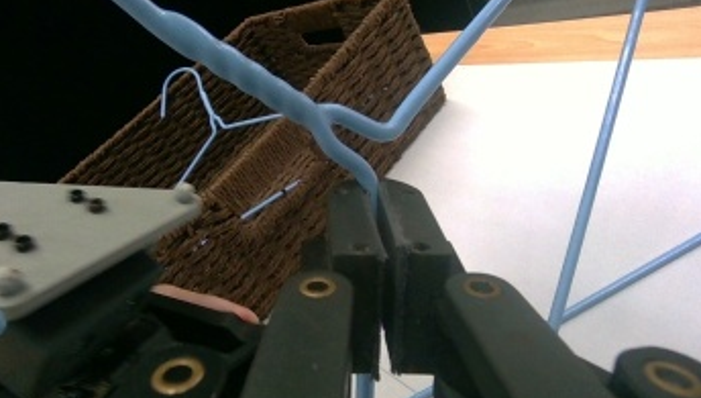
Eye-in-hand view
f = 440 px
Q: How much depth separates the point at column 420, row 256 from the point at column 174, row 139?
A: 0.432 m
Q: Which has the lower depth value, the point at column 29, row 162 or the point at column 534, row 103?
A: the point at column 534, row 103
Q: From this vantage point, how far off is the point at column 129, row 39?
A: 0.816 m
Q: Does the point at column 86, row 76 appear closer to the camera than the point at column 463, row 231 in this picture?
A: no
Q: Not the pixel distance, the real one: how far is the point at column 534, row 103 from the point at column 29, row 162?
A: 0.808 m
